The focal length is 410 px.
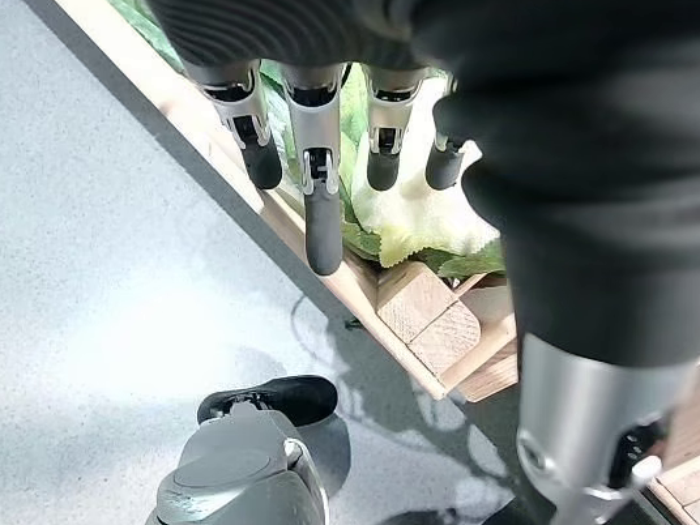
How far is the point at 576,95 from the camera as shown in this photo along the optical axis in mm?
48

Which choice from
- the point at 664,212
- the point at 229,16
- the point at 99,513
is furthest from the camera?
the point at 99,513

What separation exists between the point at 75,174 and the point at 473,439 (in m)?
0.727

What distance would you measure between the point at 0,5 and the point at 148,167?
1.074 feet

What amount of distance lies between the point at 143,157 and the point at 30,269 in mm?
223

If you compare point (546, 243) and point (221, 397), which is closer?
point (546, 243)

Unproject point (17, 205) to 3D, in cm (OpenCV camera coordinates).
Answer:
(-47.2, -8.0, 59.0)

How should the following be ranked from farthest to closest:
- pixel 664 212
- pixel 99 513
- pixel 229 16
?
1. pixel 99 513
2. pixel 229 16
3. pixel 664 212

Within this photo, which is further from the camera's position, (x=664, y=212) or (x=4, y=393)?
(x=4, y=393)

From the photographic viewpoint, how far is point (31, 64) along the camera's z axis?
24.66 inches

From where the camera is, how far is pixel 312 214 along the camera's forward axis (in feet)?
0.544

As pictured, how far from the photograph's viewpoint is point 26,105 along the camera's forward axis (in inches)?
24.24

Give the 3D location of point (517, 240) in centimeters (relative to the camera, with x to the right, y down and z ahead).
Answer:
(2.6, -0.3, 6.5)

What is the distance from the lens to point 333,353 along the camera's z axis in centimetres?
63.1

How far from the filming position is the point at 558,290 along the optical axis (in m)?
0.064

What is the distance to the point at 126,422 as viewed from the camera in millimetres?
574

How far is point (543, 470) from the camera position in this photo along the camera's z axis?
0.265 ft

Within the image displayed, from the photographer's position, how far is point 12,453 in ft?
1.793

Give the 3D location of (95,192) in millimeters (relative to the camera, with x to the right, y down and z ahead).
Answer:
(-373, -101, 610)

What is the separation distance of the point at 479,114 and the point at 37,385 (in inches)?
27.70

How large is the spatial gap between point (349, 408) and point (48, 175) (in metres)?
0.558

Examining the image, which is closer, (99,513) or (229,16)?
(229,16)
